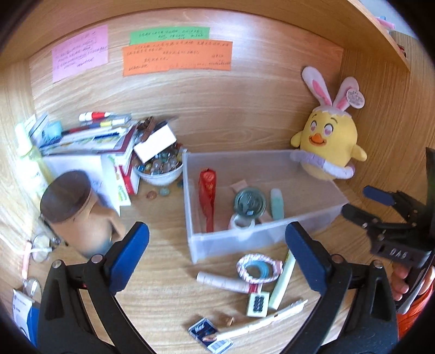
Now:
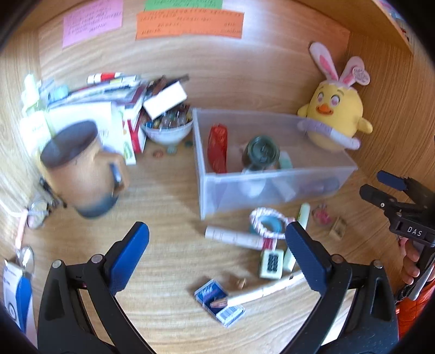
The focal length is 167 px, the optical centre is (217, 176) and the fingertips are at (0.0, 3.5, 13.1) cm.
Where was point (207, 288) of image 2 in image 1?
[199, 325]
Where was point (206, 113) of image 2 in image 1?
[195, 157]
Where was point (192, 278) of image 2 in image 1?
[186, 316]
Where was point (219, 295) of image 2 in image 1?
[210, 331]
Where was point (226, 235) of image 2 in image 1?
[215, 280]
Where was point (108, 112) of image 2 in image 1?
[99, 165]
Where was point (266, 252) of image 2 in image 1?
[253, 295]
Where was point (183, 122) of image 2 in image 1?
[174, 166]
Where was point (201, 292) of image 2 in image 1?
[194, 328]
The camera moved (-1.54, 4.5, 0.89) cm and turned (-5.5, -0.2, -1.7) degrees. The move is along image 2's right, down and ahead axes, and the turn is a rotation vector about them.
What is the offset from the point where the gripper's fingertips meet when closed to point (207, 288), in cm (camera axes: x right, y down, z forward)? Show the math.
Same point in image 1: (199, 325)
Lens distortion: too large to triangulate
Estimated depth ≈ 14.6 cm
Right of the camera ≈ -1.0 cm
Down from the camera ≈ 11.7 cm
From the fingertips = (right, down, depth) − fingertips = (-1.0, 11.7, 14.6) − (0.0, 3.5, 13.1) = (-1.0, 8.2, 1.5) cm
Between the fingers? no
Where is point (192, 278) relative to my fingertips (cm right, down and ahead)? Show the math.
Same point in image 1: (186, 316)
Lens distortion: too large to triangulate
Estimated depth ≈ 15.9 cm
Right of the camera ≈ -2.8 cm
Down from the camera ≈ 11.3 cm
From the fingertips = (right, down, depth) − fingertips = (-2.8, 11.3, 15.9) − (0.0, 3.5, 13.1) = (-2.8, 7.8, 2.8) cm
Between the fingers? no
